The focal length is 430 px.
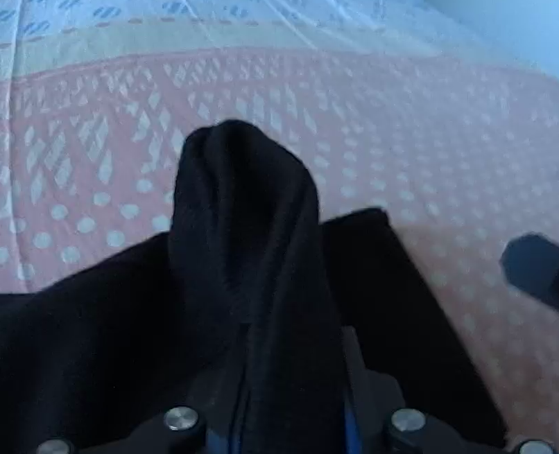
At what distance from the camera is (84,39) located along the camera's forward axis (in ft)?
1.061

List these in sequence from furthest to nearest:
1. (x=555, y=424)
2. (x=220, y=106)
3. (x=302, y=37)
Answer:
(x=302, y=37)
(x=220, y=106)
(x=555, y=424)

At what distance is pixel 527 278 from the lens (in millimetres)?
119

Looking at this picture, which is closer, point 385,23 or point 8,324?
point 8,324

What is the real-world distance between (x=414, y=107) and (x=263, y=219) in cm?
30.8

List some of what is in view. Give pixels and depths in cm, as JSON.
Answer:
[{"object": "pants", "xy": [245, 229], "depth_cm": 11.7}]

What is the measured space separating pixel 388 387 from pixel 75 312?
0.364 ft

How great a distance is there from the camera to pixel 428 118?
36.7 cm

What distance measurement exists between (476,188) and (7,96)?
0.360 meters

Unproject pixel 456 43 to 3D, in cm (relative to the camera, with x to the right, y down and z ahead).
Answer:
(27.5, -29.0, 58.1)

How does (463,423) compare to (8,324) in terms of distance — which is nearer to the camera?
(8,324)

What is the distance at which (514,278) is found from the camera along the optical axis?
4.78 inches

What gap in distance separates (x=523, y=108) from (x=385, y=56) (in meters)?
0.190

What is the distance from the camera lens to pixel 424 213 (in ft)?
0.867

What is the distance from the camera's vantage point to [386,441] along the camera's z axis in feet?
0.234

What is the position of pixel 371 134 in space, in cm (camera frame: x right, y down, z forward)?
(7.1, -7.2, 31.9)

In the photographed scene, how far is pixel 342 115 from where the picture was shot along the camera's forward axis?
12.95 inches

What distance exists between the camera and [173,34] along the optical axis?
36.2cm
